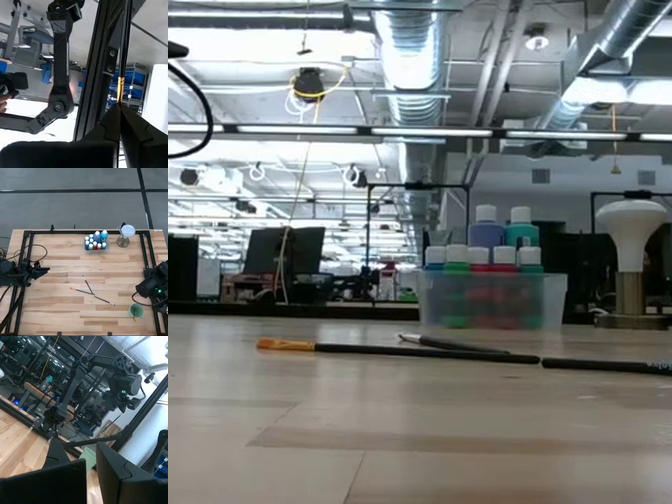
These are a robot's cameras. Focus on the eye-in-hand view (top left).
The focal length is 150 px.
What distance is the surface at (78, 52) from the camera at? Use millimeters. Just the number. 4441
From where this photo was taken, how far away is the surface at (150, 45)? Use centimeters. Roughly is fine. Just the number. 281
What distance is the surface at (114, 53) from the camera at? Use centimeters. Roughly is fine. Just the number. 19
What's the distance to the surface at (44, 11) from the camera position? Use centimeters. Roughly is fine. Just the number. 247
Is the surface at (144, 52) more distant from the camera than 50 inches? Yep
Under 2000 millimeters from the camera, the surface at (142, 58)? Nope
